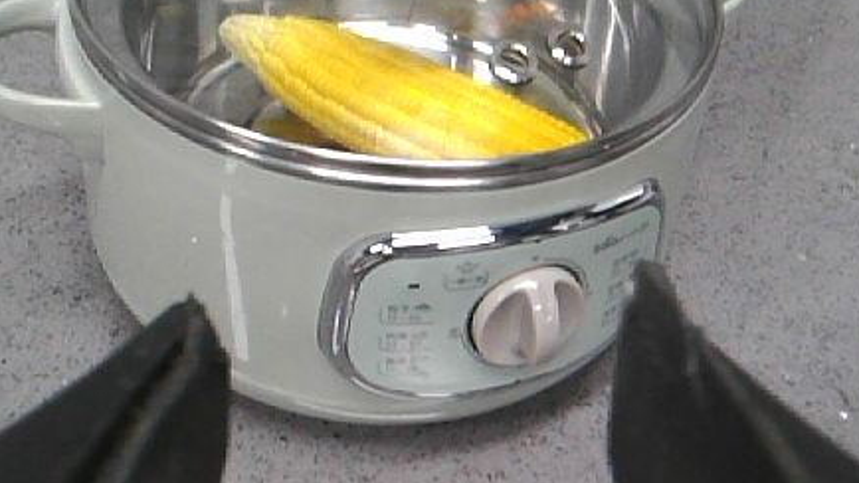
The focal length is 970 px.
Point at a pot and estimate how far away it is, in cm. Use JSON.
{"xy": [382, 289], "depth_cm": 29.1}
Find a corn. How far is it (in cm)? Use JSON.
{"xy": [369, 92], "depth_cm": 37.9}
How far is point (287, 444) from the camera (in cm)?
35.9
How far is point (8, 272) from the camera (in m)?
0.409
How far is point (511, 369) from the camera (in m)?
0.322
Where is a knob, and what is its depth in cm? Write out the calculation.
Pixel: (527, 317)
Edges: (476, 345), (582, 292)
Span in pixels = √((582 − 476)² + (345 − 292)²) = 119 px
Real span ≈ 3.8 cm
Depth = focal length × real span / span in pixels = 970 × 3.8 / 119 = 31.0 cm
